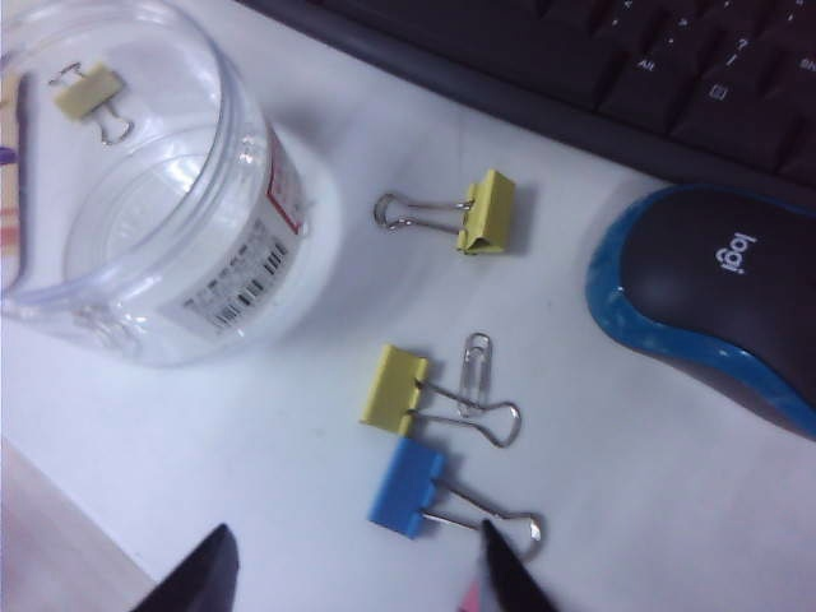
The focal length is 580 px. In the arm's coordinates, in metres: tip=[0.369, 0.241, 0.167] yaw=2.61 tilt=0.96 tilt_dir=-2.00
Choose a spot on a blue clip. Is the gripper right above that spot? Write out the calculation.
Blue clip: at (409, 486)
Where the gripper would land: (424, 541)
Error right in the image ≈ -0.003 m
Error up in the image ≈ 0.015 m
Image right, in the arm's axes = (cos(yaw), sin(yaw)) = (cos(2.61), sin(2.61)) = (-0.862, 0.507)
Image up, in the arm's axes = (-sin(yaw), cos(yaw)) = (-0.507, -0.862)
Move = error right × image right + error up × image up = -0.003 × (-0.862, 0.507) + 0.015 × (-0.507, -0.862) = (-0.005, -0.014) m
New position = tip + move = (0.369, 0.241) + (-0.005, -0.014) = (0.364, 0.227) m
Distance to move = √((-0.005)² + (-0.014)²) = 0.015 m
Lined up (within 0.02 m)? 0.015 < 0.02, so yes
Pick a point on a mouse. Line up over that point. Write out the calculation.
Mouse: at (714, 306)
Where the gripper would land: (424, 541)
Error right in the image ≈ 0.078 m
Error up in the image ≈ 0.056 m
Image right, in the arm's axes = (cos(yaw), sin(yaw)) = (cos(2.61), sin(2.61)) = (-0.862, 0.507)
Image up, in the arm's axes = (-sin(yaw), cos(yaw)) = (-0.507, -0.862)
Move = error right × image right + error up × image up = 0.078 × (-0.862, 0.507) + 0.056 × (-0.507, -0.862) = (-0.096, -0.009) m
New position = tip + move = (0.369, 0.241) + (-0.096, -0.009) = (0.273, 0.232) m
Distance to move = √((-0.096)² + (-0.009)²) = 0.096 m
Already lined up (within 0.02 m)? 0.096 ≥ 0.02, so no
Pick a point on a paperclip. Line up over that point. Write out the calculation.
Paperclip: at (477, 370)
Where the gripper would land: (424, 541)
Error right in the image ≈ 0.016 m
Error up in the image ≈ 0.051 m
Image right, in the arm's axes = (cos(yaw), sin(yaw)) = (cos(2.61), sin(2.61)) = (-0.862, 0.507)
Image up, in the arm's axes = (-sin(yaw), cos(yaw)) = (-0.507, -0.862)
Move = error right × image right + error up × image up = 0.016 × (-0.862, 0.507) + 0.051 × (-0.507, -0.862) = (-0.040, -0.036) m
New position = tip + move = (0.369, 0.241) + (-0.040, -0.036) = (0.329, 0.205) m
Distance to move = √((-0.040)² + (-0.036)²) = 0.054 m
Already lined up (within 0.02 m)? 0.054 ≥ 0.02, so no
